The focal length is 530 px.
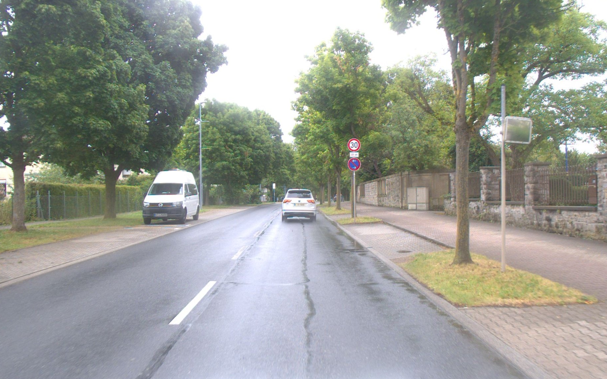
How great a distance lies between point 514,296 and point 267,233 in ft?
41.7

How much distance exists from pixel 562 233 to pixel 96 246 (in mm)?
12673

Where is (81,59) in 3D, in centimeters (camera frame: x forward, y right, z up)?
(1720, -712, 399)

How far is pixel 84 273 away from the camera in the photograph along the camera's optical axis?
9.95 metres

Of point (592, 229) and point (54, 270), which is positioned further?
point (592, 229)

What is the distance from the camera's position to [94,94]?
668 inches

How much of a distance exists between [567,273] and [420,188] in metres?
26.4

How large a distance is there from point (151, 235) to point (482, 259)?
434 inches

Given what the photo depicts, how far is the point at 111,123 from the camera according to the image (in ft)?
61.4

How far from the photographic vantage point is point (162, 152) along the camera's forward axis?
27772mm

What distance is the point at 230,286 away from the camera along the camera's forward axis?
28.3ft

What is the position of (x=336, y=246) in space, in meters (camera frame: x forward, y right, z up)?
(15.08, 0.95, -1.54)

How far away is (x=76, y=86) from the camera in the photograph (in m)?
17.8

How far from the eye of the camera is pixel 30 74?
1602cm

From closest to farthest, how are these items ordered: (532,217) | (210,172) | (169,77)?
(532,217)
(169,77)
(210,172)

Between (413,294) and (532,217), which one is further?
(532,217)

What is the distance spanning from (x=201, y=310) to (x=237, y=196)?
211ft

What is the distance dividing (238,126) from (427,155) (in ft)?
78.0

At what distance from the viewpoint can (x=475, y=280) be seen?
26.8 feet

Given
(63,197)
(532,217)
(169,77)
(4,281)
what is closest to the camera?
(4,281)

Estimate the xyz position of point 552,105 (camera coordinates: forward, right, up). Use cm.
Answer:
(2488, 1166, 375)

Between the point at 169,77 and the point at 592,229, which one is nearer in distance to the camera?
the point at 592,229

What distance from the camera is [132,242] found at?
1552cm
